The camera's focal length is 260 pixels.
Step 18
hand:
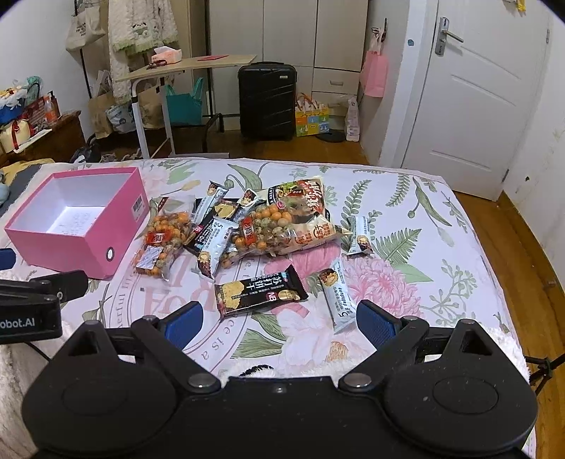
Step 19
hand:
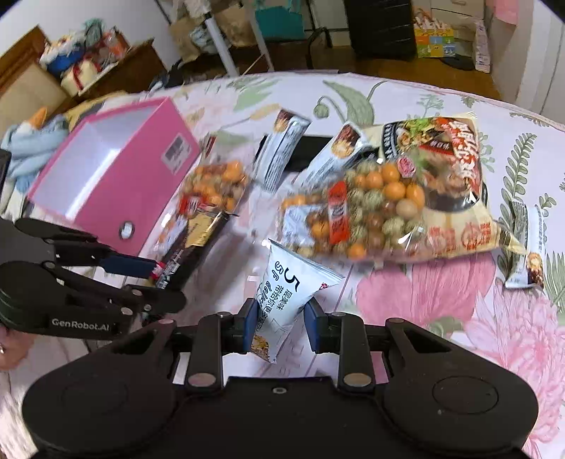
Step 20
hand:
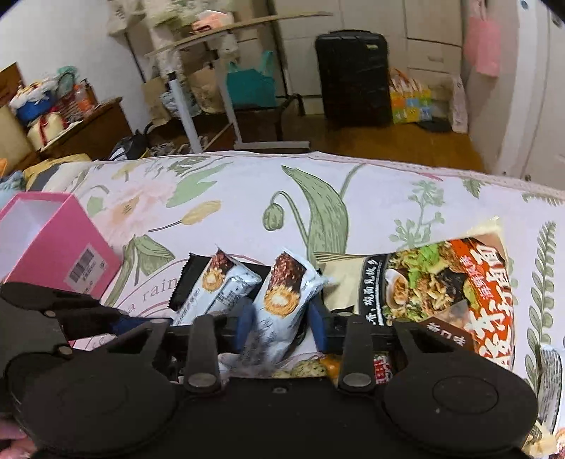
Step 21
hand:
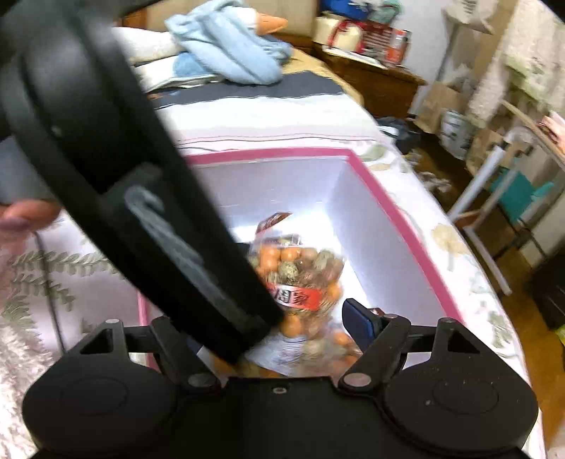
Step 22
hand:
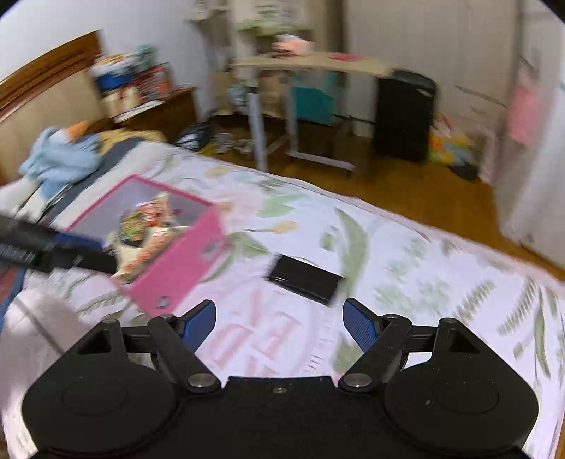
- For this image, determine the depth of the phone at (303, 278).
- 42.7 cm.
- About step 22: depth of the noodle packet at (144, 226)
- 40.4 cm.
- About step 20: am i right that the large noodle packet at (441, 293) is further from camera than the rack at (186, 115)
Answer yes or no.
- No.
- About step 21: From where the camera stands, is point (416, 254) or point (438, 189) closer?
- Point (416, 254).
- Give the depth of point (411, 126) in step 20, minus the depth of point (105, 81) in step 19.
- 42.3 cm.
